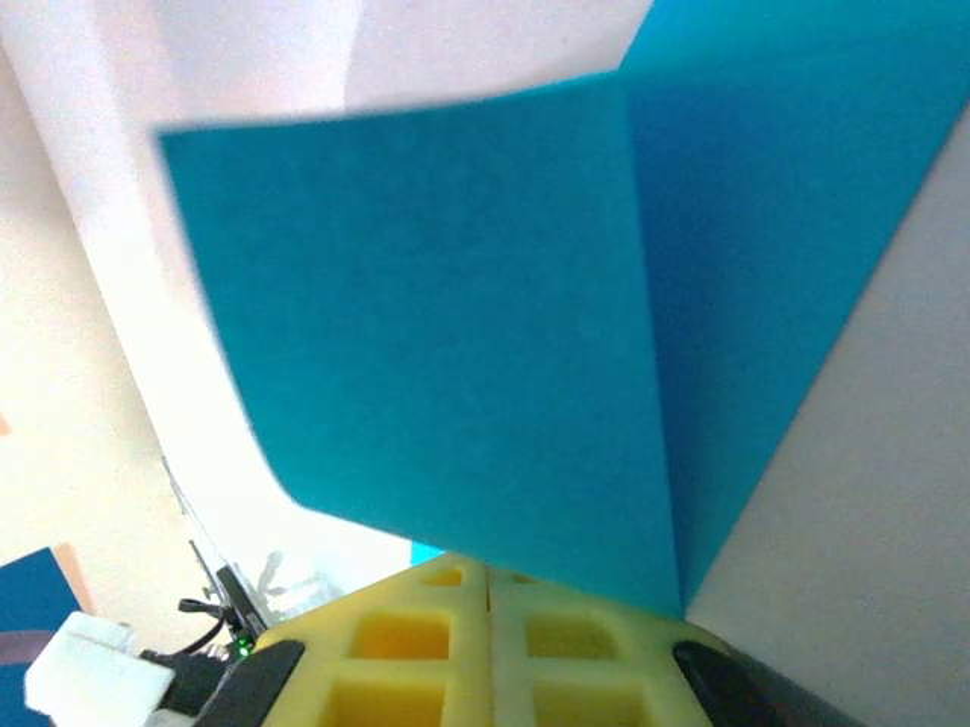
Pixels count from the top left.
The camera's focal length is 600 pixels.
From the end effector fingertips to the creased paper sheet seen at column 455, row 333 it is 2.1 in.
